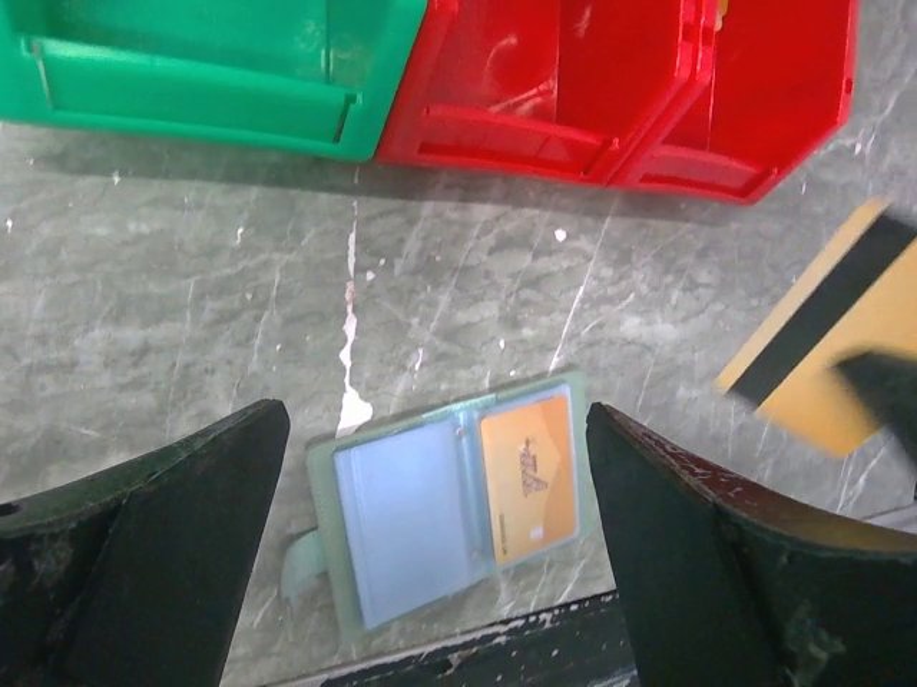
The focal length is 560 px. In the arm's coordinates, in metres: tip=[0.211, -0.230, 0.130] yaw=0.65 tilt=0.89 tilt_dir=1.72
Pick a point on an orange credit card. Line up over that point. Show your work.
Orange credit card: at (523, 440)
Spot straight below the gripper: (326, 360)
Error right in the image ~ 0.101 m
Error up in the image ~ -0.048 m
Image right, in the arm's axes = (cos(yaw), sin(yaw)) = (cos(0.65), sin(0.65)) = (0.796, 0.605)
Image up, in the arm's axes = (-sin(yaw), cos(yaw)) = (-0.605, 0.796)
Move = error right * image right + error up * image up = 0.101 * (0.796, 0.605) + (-0.048) * (-0.605, 0.796) = (0.109, 0.023) m
Goal = tip + move = (0.211, -0.230) + (0.109, 0.023) = (0.320, -0.207) m
Distance to move = sqrt(0.109**2 + 0.023**2) = 0.111 m
Already lined up (within 0.02 m)? 0.111 >= 0.02, so no
